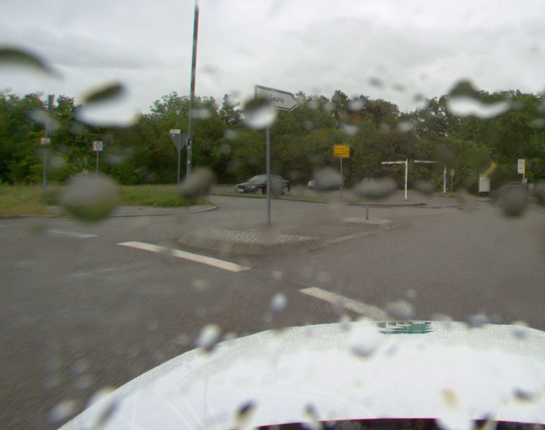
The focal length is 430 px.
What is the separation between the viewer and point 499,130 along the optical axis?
167 feet

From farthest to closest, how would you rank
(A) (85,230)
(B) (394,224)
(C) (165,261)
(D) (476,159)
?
(D) (476,159) > (B) (394,224) > (A) (85,230) > (C) (165,261)

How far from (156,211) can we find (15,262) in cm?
684

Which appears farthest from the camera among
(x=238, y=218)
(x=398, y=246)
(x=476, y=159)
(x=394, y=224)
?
(x=476, y=159)

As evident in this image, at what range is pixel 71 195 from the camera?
17197 mm

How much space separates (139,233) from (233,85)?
3507 mm

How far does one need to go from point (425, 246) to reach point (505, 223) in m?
6.42

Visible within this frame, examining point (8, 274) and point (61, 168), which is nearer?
point (8, 274)

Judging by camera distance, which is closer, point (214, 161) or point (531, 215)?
point (531, 215)

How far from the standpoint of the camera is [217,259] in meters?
7.01

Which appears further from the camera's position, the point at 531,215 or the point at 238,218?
the point at 531,215

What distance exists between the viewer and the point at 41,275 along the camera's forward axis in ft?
21.4

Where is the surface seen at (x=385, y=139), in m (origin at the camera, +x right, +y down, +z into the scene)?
(10.93, -7.09, 39.56)

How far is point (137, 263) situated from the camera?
272 inches

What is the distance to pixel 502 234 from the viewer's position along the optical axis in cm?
969

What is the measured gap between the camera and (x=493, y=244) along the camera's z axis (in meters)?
8.04

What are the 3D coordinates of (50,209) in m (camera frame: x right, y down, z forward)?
(-5.52, -0.26, 13.32)

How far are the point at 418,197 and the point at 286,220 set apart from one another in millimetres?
16940

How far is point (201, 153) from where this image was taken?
46084mm

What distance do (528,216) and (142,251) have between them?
13.7 metres

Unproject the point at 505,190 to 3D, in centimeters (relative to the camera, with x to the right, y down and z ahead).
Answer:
(2400, -220, 3979)

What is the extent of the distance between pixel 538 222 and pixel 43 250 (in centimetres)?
1290

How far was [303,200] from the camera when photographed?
71.2ft
